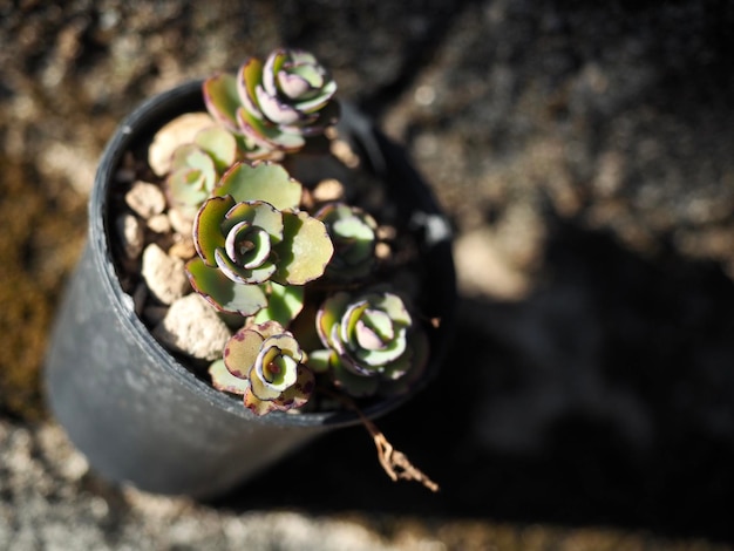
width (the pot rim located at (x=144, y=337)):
0.08 meters.
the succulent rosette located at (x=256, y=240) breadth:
0.03 meters.
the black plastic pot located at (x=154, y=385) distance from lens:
0.24 meters.
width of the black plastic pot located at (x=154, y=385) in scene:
0.07 meters.
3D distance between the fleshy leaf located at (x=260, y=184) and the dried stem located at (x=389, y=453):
0.06 meters.
